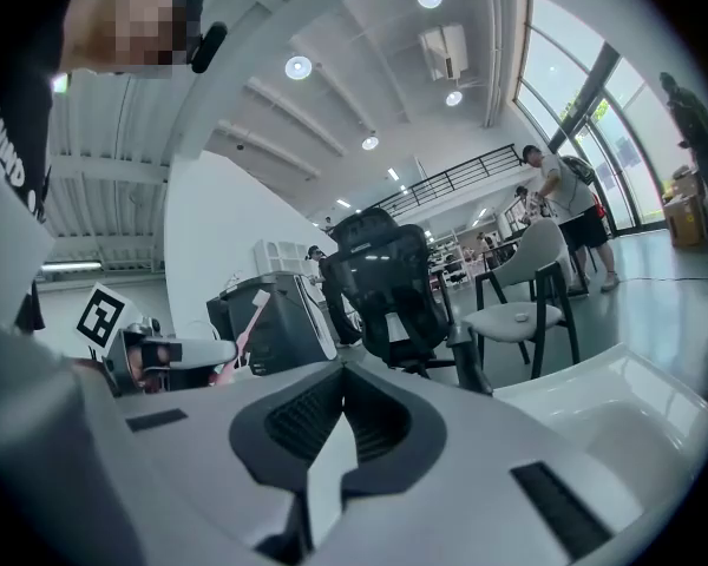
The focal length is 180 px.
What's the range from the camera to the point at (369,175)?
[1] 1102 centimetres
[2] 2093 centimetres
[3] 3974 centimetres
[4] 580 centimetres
[4] 580 centimetres
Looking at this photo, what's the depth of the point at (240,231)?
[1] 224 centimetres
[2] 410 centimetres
[1] 224 centimetres
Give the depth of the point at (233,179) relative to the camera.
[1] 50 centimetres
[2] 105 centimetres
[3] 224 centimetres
[3] 224 centimetres
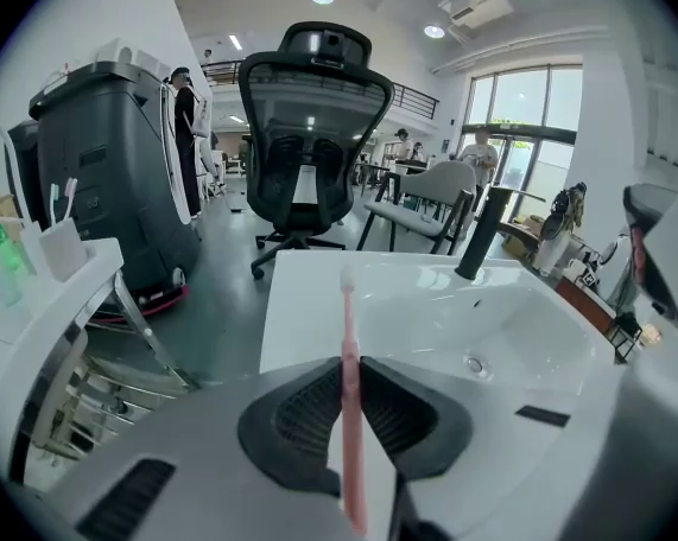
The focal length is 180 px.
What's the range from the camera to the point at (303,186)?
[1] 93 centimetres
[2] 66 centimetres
[2] 66 centimetres
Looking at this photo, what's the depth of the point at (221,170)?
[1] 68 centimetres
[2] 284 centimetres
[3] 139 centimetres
[2] 284 centimetres
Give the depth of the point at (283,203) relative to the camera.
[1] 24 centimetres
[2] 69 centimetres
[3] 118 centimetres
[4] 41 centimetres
[2] 69 centimetres
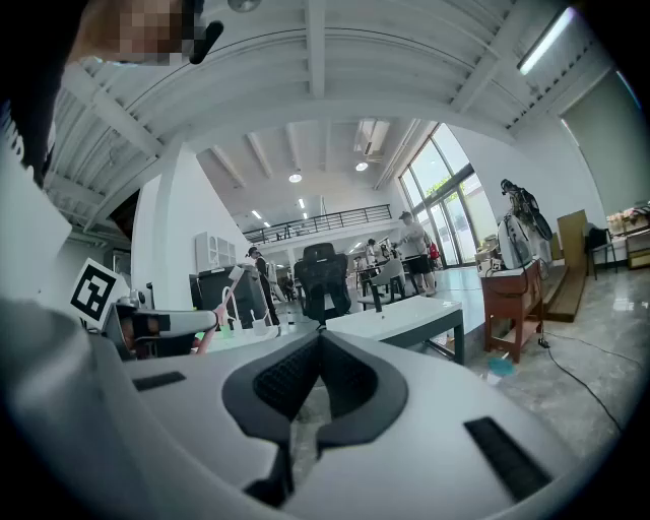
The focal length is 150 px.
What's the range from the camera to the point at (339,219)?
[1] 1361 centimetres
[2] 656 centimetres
[2] 656 centimetres
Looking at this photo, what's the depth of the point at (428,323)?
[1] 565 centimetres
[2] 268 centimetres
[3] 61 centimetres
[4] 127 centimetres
[3] 61 centimetres
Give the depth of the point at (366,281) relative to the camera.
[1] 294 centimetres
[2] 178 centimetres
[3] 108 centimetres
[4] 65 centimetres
[2] 178 centimetres
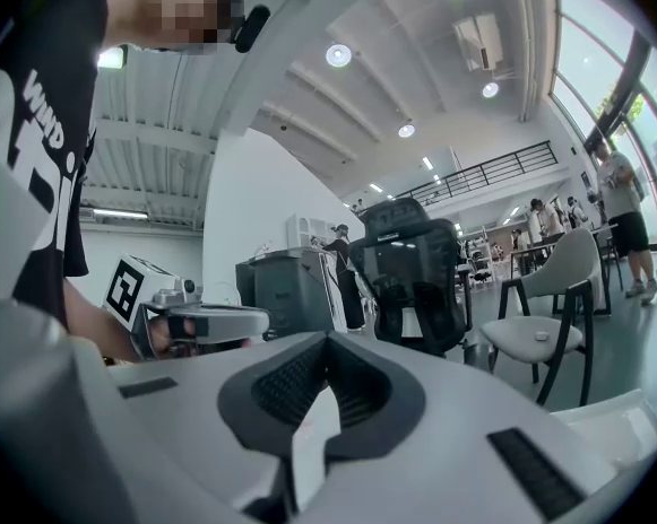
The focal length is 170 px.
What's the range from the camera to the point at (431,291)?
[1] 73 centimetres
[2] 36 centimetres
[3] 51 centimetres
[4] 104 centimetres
[1] 73 centimetres
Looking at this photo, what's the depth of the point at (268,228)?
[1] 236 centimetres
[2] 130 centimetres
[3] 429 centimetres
[1] 236 centimetres
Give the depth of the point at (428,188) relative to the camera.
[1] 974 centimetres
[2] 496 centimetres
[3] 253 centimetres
[2] 496 centimetres
